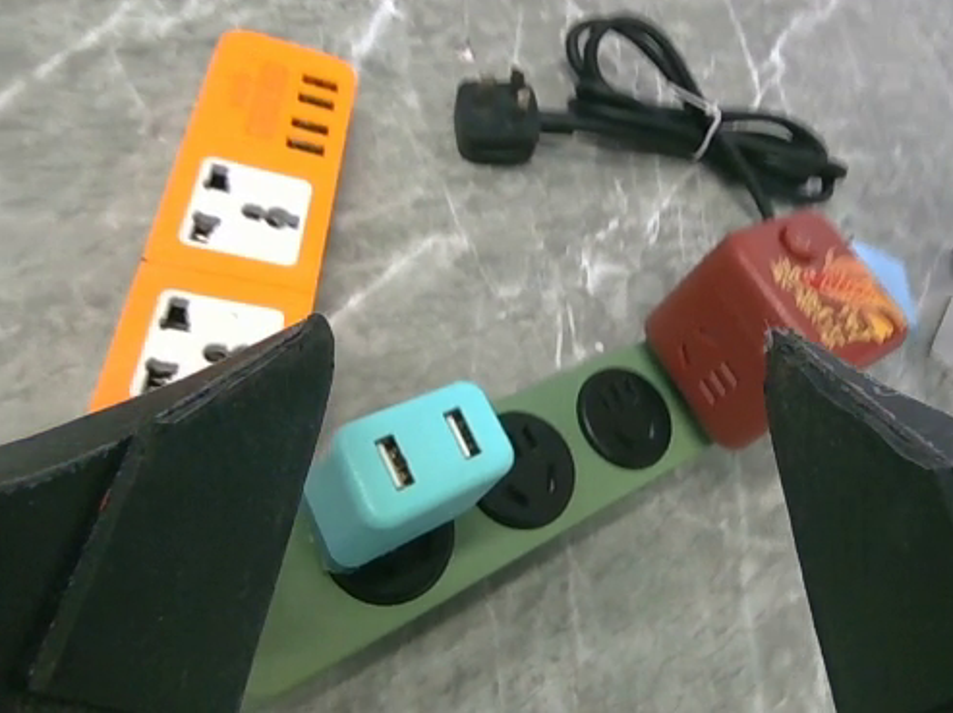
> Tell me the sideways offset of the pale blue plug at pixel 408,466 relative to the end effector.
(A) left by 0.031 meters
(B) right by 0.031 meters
A
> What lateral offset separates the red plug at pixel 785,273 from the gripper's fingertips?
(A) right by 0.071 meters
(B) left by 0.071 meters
A
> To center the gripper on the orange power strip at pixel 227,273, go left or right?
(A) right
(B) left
B
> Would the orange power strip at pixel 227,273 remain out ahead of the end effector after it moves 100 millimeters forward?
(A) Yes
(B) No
B
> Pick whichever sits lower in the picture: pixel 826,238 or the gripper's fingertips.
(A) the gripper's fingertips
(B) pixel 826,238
A
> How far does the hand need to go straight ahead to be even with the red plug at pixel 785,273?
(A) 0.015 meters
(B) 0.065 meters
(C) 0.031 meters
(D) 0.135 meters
B
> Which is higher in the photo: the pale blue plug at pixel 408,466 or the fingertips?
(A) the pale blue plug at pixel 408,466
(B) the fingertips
B
